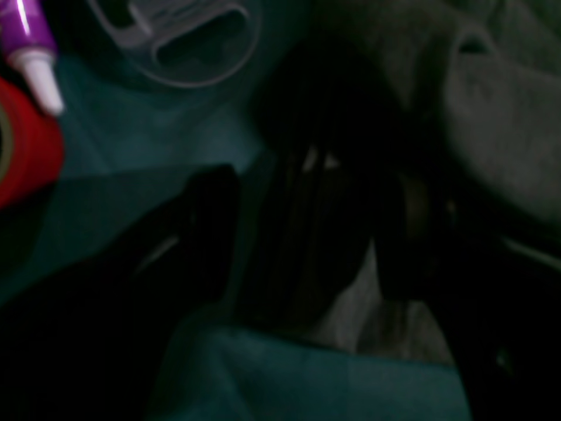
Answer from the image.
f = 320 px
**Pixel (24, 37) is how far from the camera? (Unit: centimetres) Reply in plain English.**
It's roughly 10.1 centimeters from the lens.

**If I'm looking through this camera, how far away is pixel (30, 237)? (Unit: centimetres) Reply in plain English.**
Close to 11.8 centimeters.

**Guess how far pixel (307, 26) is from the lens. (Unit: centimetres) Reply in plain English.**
It's 11.2 centimeters away.

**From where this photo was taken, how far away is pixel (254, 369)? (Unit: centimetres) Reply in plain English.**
It's about 11.5 centimeters away.

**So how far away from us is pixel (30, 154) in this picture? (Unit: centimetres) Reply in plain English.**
Around 10.3 centimeters.

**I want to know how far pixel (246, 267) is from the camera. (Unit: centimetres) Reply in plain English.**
The camera is 11.4 centimeters from pixel (246, 267).

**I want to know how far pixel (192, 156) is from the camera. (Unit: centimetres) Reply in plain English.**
Roughly 11.6 centimeters.

